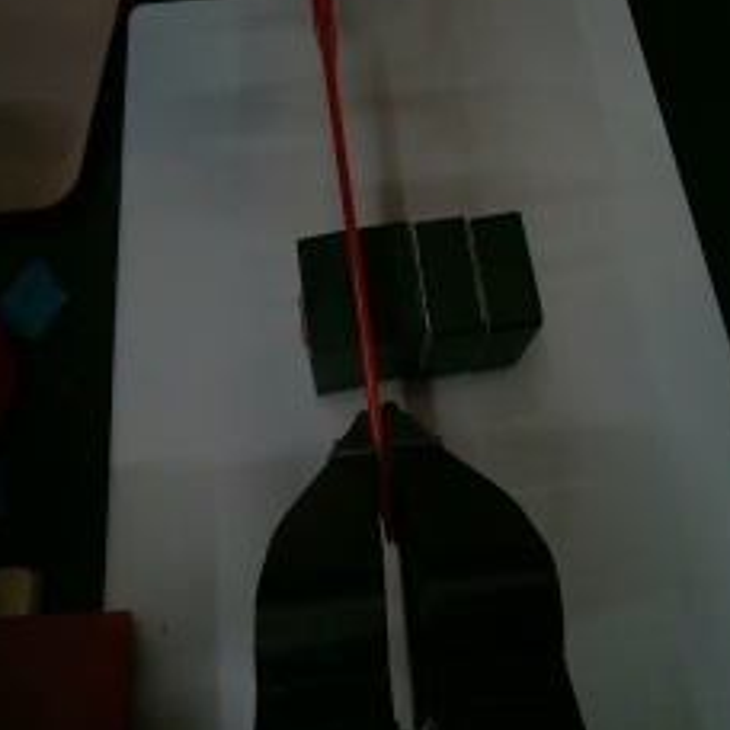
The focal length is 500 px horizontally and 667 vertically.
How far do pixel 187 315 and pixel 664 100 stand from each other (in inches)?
9.86

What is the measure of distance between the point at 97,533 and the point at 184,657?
5.2 centimetres

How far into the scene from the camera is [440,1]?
26.2 centimetres

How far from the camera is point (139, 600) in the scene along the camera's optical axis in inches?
7.38

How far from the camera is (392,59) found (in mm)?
252

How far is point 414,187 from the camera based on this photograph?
23.4 cm

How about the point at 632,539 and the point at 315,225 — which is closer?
the point at 632,539

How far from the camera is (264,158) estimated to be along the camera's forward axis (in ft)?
0.775

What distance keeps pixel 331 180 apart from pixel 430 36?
3.28 inches

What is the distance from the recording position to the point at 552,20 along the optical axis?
26.1 centimetres

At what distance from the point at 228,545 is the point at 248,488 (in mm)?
18

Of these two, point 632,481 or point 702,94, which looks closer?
point 632,481

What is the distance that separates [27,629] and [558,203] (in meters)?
0.234

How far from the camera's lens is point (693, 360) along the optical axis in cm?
21.5

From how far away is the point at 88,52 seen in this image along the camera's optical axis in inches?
9.97

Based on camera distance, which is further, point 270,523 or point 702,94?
point 702,94

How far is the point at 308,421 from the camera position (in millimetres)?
206

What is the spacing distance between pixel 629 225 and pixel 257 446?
7.36 inches

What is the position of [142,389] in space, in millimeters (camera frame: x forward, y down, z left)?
(208, 8, 94)

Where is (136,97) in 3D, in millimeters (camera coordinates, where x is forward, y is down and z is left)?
(243, -99, 113)

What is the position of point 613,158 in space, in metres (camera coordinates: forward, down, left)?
(0.241, -0.076, -0.122)
